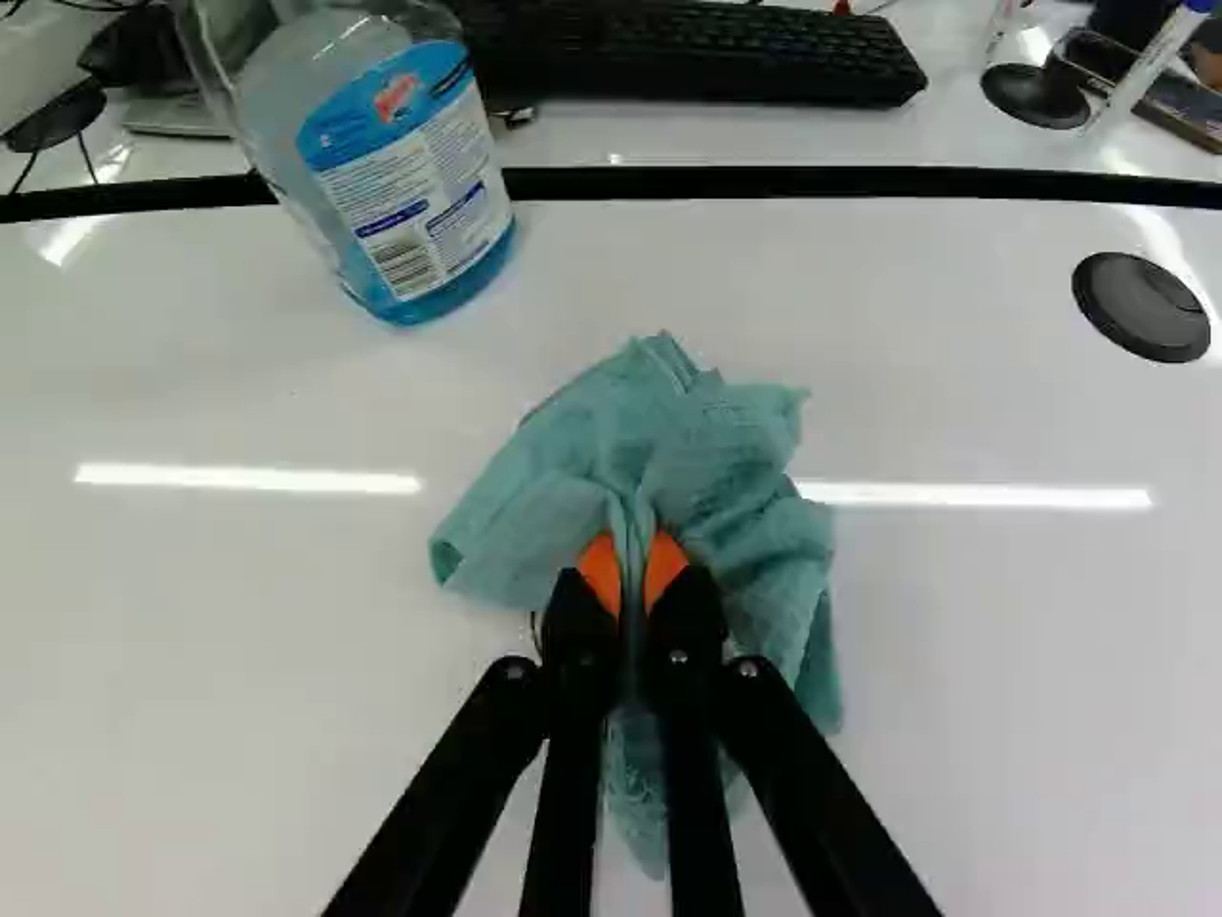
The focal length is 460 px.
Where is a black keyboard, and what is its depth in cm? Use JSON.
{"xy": [537, 48], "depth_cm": 32.7}
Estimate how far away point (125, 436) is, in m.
0.246
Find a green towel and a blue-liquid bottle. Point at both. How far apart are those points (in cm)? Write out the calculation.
Green towel: pixel (646, 444), depth ≈ 15.4 cm
Blue-liquid bottle: pixel (350, 104), depth ≈ 17.8 cm
Gap in the image plane ≈ 18.1 cm
Depth gap = 17.8 − 15.4 = 2.4 cm
Total distance = √(gap in the image plane² + depth gap²) = √(18.1² + 2.4²) = 18.3 cm
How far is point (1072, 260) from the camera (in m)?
0.295
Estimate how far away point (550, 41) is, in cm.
33.2
